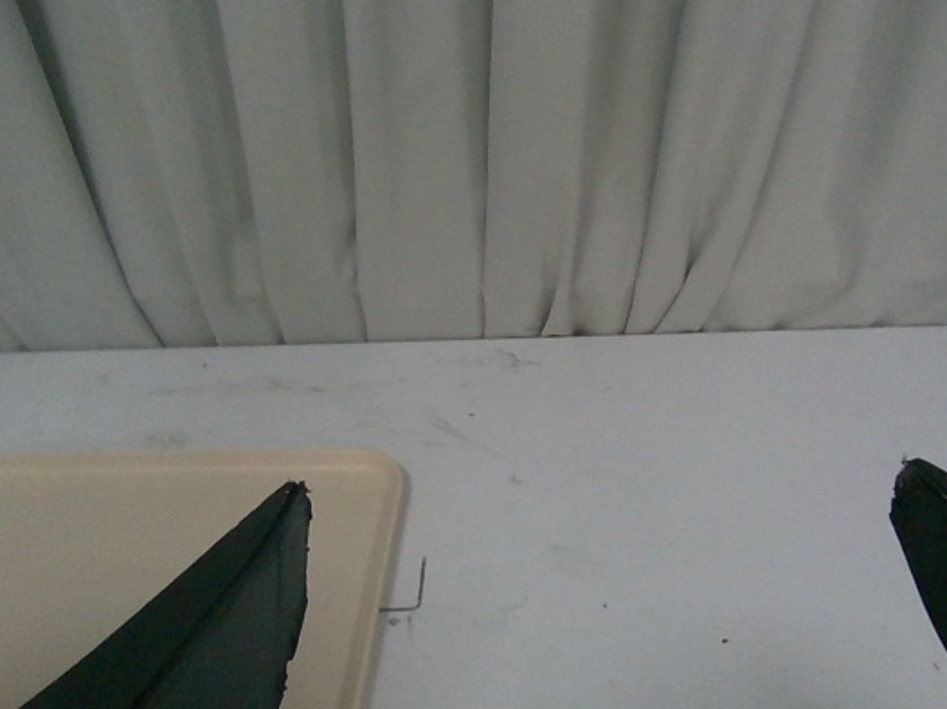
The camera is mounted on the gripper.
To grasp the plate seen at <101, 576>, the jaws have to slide left.
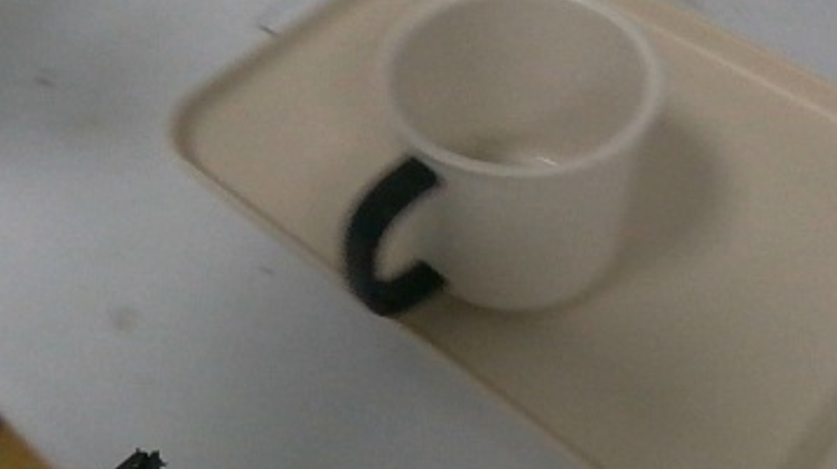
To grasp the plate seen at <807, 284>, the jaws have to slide right.
